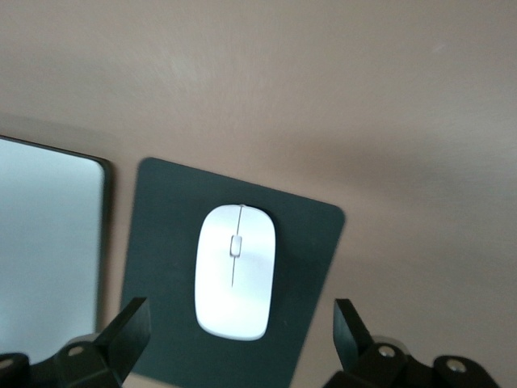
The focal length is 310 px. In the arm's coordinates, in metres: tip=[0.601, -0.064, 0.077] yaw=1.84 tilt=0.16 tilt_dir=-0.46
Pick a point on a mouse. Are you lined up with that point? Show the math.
Mouse: at (234, 271)
Spot straight below the gripper: (256, 266)
Gap right in the picture: about -0.016 m
Gap up in the picture: about -0.004 m
Picture right, in the arm's axes = (cos(yaw), sin(yaw)) = (cos(1.84), sin(1.84)) = (-0.266, 0.964)
Picture up, in the arm's axes = (-sin(yaw), cos(yaw)) = (-0.964, -0.266)
Move = gap right * picture right + gap up * picture up = -0.016 * (-0.266, 0.964) + (-0.004) * (-0.964, -0.266) = (0.008, -0.014) m
Target = tip + move = (0.601, -0.064) + (0.008, -0.014) = (0.609, -0.078) m
Length of the move = sqrt(0.008^2 + (-0.014)^2) = 0.016 m
Lined up (within 0.02 m)? 0.016 < 0.02, so yes
